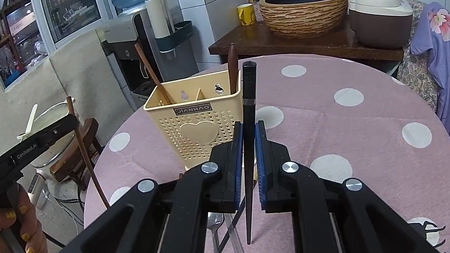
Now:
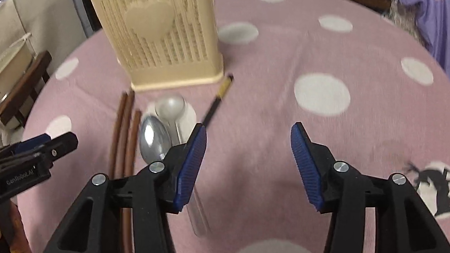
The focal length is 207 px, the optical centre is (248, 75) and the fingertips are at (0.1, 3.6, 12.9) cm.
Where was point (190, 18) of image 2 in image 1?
[230, 131]
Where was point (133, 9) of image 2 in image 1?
[186, 125]
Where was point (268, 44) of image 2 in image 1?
[290, 128]
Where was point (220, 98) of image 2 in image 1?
[255, 181]
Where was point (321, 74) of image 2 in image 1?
[330, 155]
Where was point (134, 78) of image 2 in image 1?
[187, 163]
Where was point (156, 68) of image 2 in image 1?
[205, 159]
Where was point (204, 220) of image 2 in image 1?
out of view
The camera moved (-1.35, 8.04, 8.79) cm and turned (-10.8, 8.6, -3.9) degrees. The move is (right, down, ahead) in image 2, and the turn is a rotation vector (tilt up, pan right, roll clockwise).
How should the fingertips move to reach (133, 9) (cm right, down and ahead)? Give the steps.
Match in image 1: (186, 125)
Lens distortion: too large to triangulate
Depth by eye ≈ 18.2 cm
Right of the camera ≈ -11.9 cm
Down from the camera ≈ -6.8 cm
Offset = (right, down, depth) − fingertips = (-11.9, -6.8, 18.2) − (0.1, 3.6, 12.9) = (-12.0, -10.4, 5.3) cm
Between the fingers? no
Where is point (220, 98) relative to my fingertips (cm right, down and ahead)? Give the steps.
Match in image 1: (255, 181)
Lens distortion: too large to triangulate
Depth by eye ≈ 23.6 cm
Right of the camera = (x − centre x) × depth / focal length = (220 − 248) × 23.6 / 207 = -3.2 cm
Down from the camera = (y − centre y) × depth / focal length = (98 − 75) × 23.6 / 207 = 2.6 cm
Offset = (right, down, depth) − fingertips = (-3.2, 2.6, 23.6) − (0.1, 3.6, 12.9) = (-3.3, -1.0, 10.7) cm
Between the fingers? no
